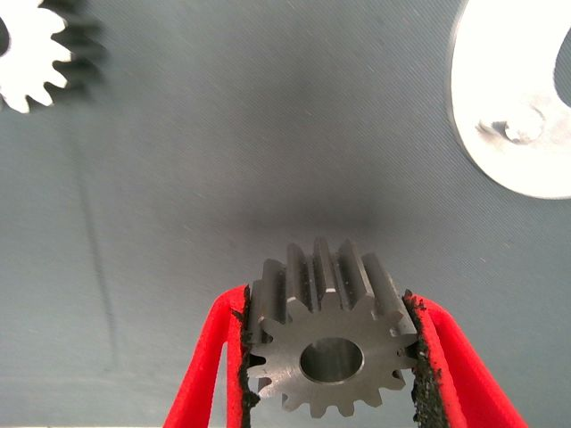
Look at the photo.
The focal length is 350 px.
Q1. If x increases rightward in the image, is the image x of the smaller gear located at [46, 46] minus the image x of the thick grey steel toothed gear located at [332, 329] negative or positive?
A1. negative

Q2. In a top-bottom mirrored copy of this photo, which side shows the smaller gear located at [46, 46], right or left?
A2. left

Q3. With focus locked on the thick grey steel toothed gear located at [332, 329], does the smaller gear located at [46, 46] sit in front of the focus or behind the focus?
A3. behind the focus

